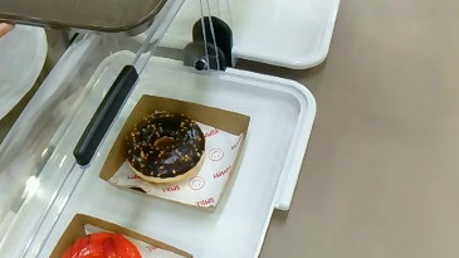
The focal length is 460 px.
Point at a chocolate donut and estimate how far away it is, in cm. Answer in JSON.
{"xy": [166, 142], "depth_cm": 52.6}
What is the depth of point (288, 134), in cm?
54.0
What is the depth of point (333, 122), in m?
0.553
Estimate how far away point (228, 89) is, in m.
0.578
